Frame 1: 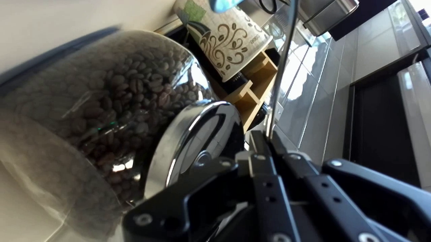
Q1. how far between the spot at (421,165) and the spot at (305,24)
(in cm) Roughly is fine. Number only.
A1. 45

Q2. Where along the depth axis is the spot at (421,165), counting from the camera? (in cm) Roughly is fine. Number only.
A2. 61

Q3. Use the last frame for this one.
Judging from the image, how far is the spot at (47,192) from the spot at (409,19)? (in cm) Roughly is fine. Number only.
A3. 163

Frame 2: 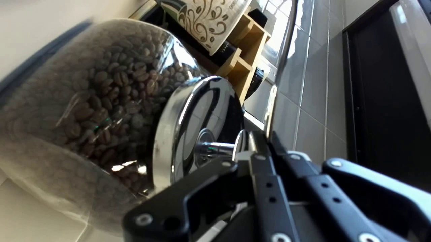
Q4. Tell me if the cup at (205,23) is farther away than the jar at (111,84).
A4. Yes.

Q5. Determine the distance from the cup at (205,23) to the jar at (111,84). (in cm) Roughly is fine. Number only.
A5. 17

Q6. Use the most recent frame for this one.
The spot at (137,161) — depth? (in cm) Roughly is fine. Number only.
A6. 17

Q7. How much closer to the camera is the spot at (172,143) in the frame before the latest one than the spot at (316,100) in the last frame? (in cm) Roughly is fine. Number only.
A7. 59

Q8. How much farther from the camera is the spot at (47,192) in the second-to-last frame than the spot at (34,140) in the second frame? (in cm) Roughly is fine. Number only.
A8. 3

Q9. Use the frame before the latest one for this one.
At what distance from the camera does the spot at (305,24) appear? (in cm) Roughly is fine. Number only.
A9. 63

